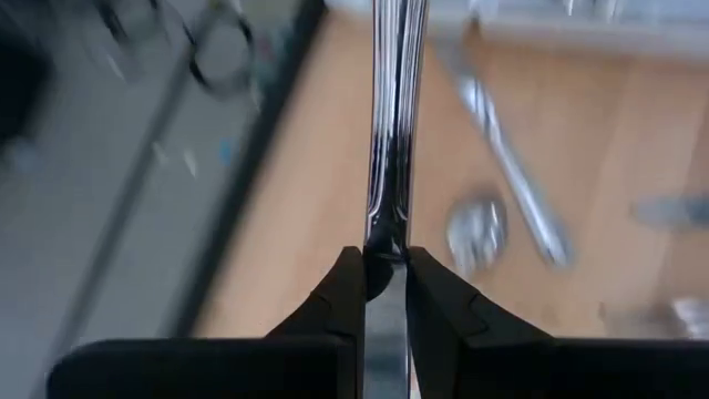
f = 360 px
distance from camera to point column 142, row 307 - 137.0 centimeters
viewer distance to point column 380, row 23 - 7.6 centimeters
point column 602, row 155 range from camera - 24.5 centimeters
